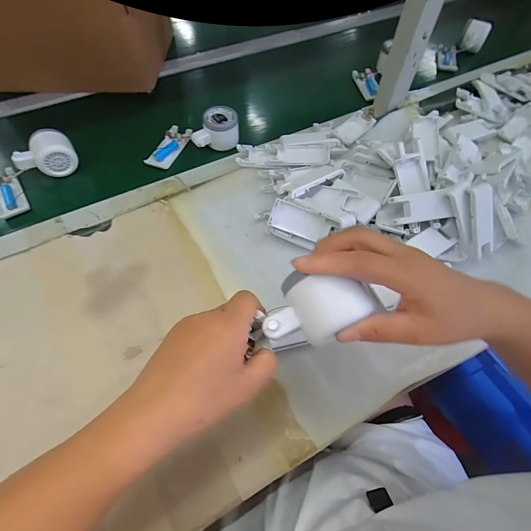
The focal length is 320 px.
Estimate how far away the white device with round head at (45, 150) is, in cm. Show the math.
Edges: (11, 157), (78, 157)
Actual size: about 10.9 cm
Size in pixels = 78 - 11 = 67 px
Distance from the camera = focal length * actual size / size in pixels = 320 * 10.9 / 67 = 52.1 cm
